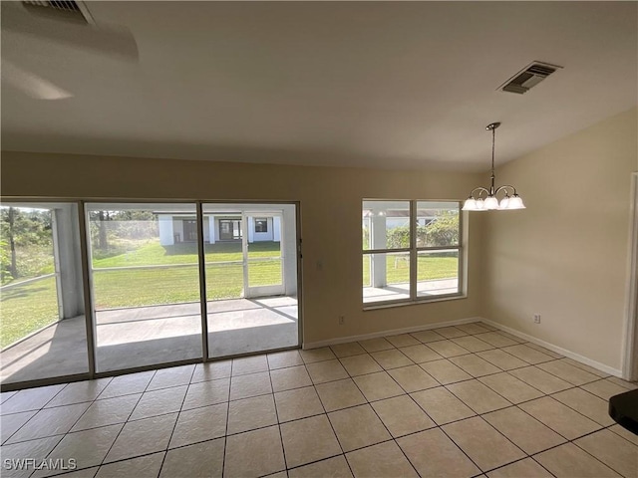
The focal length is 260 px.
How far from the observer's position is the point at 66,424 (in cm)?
224

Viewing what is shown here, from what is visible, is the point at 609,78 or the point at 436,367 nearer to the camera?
the point at 609,78

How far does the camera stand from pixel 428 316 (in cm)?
416

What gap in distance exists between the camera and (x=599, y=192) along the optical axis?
288cm

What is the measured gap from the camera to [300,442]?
202 cm

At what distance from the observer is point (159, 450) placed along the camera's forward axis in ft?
6.46

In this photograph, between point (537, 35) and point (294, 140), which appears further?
point (294, 140)

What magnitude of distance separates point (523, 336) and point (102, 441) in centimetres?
493

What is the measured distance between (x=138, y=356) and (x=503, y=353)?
464 centimetres

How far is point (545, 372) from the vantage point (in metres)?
2.90

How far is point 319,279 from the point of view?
3.58 meters

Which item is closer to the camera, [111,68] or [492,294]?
[111,68]

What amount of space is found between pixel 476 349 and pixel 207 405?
3.29m

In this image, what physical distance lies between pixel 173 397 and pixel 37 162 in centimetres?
272

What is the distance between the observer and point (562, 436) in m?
2.03

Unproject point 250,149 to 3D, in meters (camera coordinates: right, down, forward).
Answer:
(-0.77, -1.00, 2.94)

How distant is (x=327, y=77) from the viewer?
1906mm

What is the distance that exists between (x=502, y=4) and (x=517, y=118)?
1571 mm

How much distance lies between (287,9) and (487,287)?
4.59 metres

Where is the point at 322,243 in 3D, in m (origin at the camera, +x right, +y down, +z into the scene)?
(0.05, 0.06, 3.57)

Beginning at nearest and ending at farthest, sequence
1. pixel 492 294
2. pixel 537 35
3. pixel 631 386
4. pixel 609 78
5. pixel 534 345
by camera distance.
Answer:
pixel 537 35 < pixel 609 78 < pixel 631 386 < pixel 534 345 < pixel 492 294

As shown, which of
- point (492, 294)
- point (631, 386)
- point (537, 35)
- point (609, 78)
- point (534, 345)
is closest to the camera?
point (537, 35)

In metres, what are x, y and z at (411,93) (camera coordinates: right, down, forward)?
(0.75, -1.19, 2.14)
